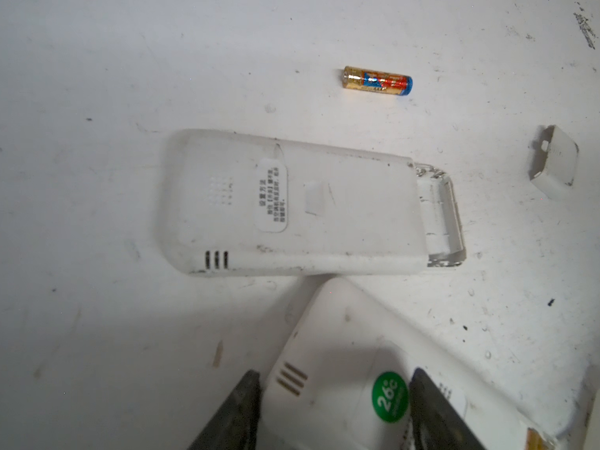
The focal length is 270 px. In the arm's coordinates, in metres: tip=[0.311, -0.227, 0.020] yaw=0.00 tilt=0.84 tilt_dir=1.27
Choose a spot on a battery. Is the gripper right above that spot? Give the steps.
Battery: pixel (372, 81)
Spot straight below the gripper: (331, 383)
Gap right in the image ≈ 0.026 m
Gap up in the image ≈ 0.139 m
Image right, in the arm's axes = (cos(yaw), sin(yaw)) = (cos(0.00), sin(0.00)) = (1.000, 0.000)
Image up, in the arm's axes = (-sin(yaw), cos(yaw)) = (0.000, 1.000)
Move = gap right * image right + gap up * image up = 0.026 * (1.000, 0.000) + 0.139 * (0.000, 1.000) = (0.026, 0.139) m
Goal = tip + move = (0.311, -0.227) + (0.026, 0.139) = (0.337, -0.088) m
Length of the move = sqrt(0.026^2 + 0.139^2) = 0.141 m
Lined up (within 0.02 m)? 0.141 >= 0.02, so no
